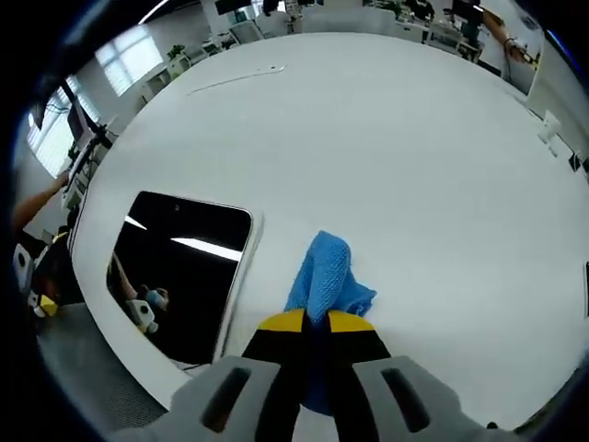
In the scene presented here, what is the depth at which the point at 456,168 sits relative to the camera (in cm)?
16.3

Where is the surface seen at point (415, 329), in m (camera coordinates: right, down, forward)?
(0.081, 0.076, 0.109)

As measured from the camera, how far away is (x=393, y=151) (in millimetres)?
182

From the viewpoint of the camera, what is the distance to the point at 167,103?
418 millimetres

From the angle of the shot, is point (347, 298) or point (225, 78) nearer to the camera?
point (347, 298)

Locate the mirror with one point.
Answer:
[179, 267]

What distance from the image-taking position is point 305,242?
151 millimetres

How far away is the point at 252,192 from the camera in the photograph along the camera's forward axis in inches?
7.08

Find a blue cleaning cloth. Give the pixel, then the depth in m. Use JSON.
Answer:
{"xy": [324, 281], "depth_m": 0.107}

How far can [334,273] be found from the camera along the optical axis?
109 millimetres

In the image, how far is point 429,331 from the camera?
106 millimetres

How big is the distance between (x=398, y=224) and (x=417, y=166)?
0.076m

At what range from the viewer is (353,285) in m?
0.114

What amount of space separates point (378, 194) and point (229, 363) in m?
0.161

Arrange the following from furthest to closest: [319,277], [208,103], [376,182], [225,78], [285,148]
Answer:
1. [225,78]
2. [208,103]
3. [285,148]
4. [376,182]
5. [319,277]

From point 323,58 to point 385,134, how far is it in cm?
34.9

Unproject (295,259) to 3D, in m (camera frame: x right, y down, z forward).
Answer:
(-0.007, 0.026, 0.146)

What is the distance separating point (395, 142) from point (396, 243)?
0.121 meters

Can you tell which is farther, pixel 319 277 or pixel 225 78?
pixel 225 78
